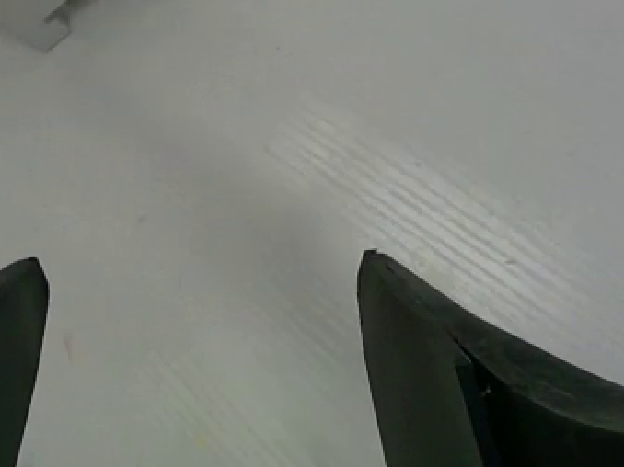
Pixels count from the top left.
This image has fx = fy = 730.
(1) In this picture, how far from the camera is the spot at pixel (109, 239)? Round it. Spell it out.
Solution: Thirty-two centimetres
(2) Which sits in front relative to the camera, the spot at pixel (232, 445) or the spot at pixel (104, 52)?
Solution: The spot at pixel (232, 445)
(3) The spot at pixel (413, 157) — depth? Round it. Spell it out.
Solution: Twenty-eight centimetres
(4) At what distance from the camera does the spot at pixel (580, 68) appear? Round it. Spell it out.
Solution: Twenty-seven centimetres
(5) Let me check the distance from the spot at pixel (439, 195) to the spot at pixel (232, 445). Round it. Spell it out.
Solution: Twelve centimetres
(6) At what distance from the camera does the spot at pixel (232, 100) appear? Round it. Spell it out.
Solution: Thirty-two centimetres
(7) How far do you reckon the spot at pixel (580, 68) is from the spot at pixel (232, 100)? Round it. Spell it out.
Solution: Fourteen centimetres
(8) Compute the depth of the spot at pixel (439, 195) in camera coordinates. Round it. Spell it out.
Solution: Twenty-eight centimetres
